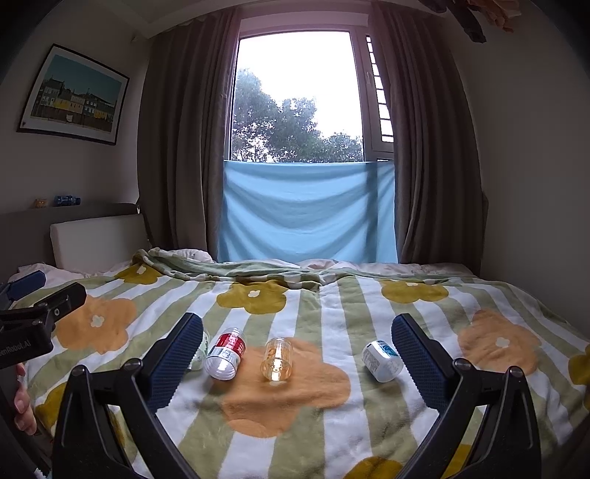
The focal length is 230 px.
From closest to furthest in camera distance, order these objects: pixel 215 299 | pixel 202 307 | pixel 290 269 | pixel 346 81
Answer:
pixel 202 307, pixel 215 299, pixel 290 269, pixel 346 81

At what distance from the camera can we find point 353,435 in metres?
0.240

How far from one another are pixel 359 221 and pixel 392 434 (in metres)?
1.165

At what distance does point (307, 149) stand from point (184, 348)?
135.6 cm

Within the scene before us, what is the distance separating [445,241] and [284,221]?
942mm

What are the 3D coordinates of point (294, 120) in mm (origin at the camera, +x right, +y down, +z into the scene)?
(-5, -813, 1229)

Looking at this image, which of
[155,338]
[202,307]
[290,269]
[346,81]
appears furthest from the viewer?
[346,81]

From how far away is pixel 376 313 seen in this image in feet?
1.943

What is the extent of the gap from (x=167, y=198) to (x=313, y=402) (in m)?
1.271

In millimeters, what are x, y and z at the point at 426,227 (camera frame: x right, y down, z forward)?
(706, -135, 1064)

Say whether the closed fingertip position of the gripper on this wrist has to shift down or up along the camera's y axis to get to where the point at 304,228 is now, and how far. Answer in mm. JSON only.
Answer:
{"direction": "up", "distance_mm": 175}

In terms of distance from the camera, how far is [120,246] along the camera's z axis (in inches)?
36.69

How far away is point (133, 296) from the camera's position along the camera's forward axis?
60.9cm

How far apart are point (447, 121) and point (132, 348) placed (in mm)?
1686

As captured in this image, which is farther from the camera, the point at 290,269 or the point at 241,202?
the point at 241,202

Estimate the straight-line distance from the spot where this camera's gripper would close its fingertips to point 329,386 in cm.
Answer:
31.4

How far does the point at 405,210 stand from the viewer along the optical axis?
1089mm

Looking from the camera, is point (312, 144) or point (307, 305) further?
point (312, 144)

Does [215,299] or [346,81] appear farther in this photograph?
[346,81]

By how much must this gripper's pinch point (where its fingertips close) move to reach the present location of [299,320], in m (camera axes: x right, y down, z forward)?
(0.012, 0.154, 0.488)

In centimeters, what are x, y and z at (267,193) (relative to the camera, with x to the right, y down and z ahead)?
(-15.9, -34.0, 128.6)

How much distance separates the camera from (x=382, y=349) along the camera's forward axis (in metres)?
0.376

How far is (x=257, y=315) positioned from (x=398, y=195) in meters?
0.948

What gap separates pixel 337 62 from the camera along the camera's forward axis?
1109 mm

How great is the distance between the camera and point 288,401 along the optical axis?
324 millimetres

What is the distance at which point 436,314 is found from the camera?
1.714 feet

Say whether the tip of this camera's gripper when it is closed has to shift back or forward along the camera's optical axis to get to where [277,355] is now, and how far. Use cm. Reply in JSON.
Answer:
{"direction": "forward", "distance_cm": 27.8}
